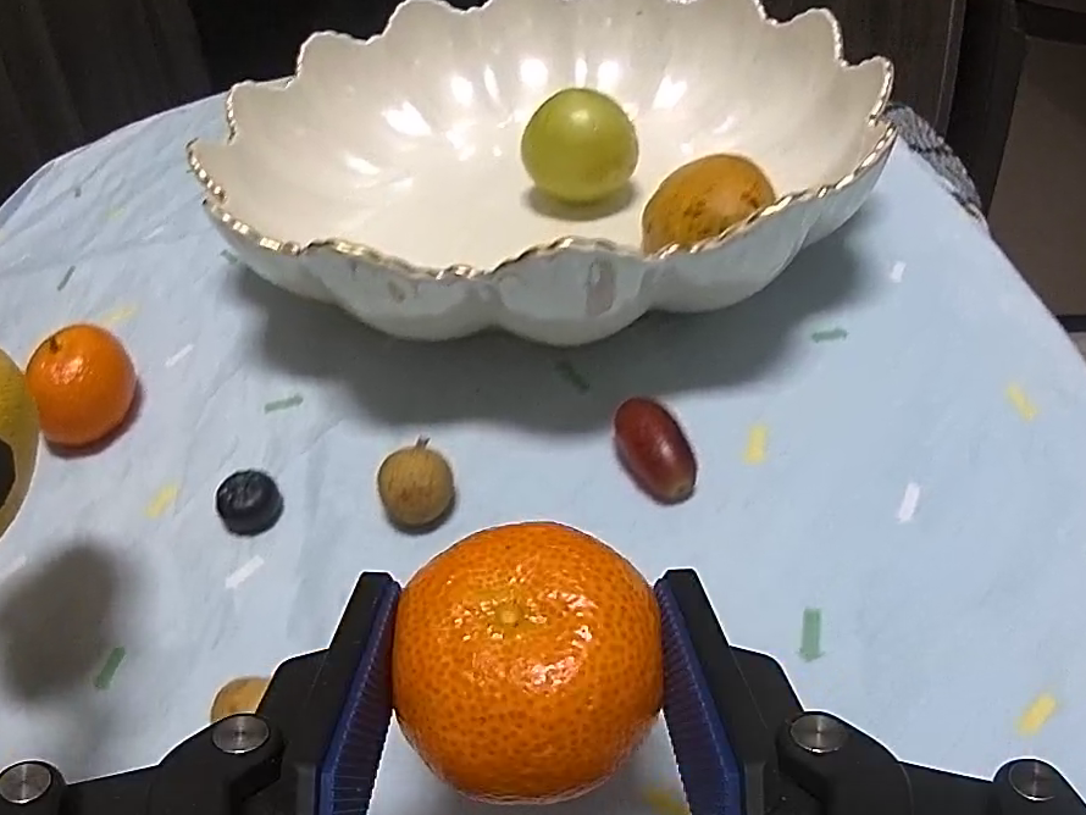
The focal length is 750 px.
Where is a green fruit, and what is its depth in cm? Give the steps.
Pixel: (578, 140)
Endpoints: (550, 97), (607, 197)
Apparent span = sqrt((607 - 550)**2 + (197 - 97)**2) = 115 px
True span ~ 4.7 cm
Depth = focal length * true span / apparent span = 750 * 4.7 / 115 = 30.7 cm
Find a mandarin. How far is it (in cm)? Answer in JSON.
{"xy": [525, 636], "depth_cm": 9.9}
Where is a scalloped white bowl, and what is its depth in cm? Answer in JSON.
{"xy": [369, 184], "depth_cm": 34.4}
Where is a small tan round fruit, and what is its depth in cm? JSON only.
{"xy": [708, 195], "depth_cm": 22.5}
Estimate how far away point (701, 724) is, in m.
0.083
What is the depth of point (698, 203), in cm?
22.6
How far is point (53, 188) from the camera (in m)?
0.423
